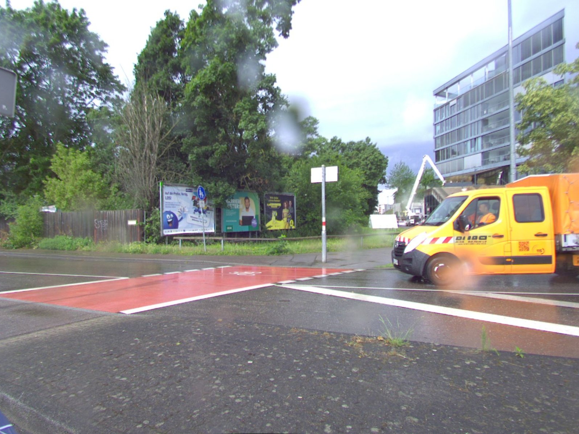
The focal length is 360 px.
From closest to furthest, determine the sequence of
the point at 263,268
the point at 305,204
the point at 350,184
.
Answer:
the point at 263,268 < the point at 305,204 < the point at 350,184

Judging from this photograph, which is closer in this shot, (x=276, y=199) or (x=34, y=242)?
(x=34, y=242)

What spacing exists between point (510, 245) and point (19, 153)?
39300 millimetres

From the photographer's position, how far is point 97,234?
723 inches

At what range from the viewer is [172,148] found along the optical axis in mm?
21554

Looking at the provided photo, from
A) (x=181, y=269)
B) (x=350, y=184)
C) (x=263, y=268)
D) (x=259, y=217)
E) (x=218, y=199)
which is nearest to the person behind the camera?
(x=263, y=268)

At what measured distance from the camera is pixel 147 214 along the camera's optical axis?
61.2 ft

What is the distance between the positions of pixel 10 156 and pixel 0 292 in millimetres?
32666

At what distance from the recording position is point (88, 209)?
20252 mm

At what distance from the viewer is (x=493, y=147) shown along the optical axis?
2575 inches

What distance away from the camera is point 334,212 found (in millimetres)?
27149

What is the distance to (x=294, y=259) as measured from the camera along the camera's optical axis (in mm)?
14244

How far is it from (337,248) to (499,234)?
9.58 metres

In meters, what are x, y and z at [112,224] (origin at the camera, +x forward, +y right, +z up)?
(18.03, -9.18, -0.40)

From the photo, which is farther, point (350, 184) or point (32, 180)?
point (32, 180)

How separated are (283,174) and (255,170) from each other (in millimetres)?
3207

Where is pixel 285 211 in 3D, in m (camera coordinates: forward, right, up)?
(26.99, -0.33, 0.40)

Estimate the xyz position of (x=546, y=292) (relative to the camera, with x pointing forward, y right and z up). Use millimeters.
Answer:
(8132, 5445, -1556)

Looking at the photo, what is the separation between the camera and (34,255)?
16.7m

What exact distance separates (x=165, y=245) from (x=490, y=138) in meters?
68.3

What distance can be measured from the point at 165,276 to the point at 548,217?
1544cm

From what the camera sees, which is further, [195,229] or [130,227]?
[195,229]

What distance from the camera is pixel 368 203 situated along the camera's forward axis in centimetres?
6941
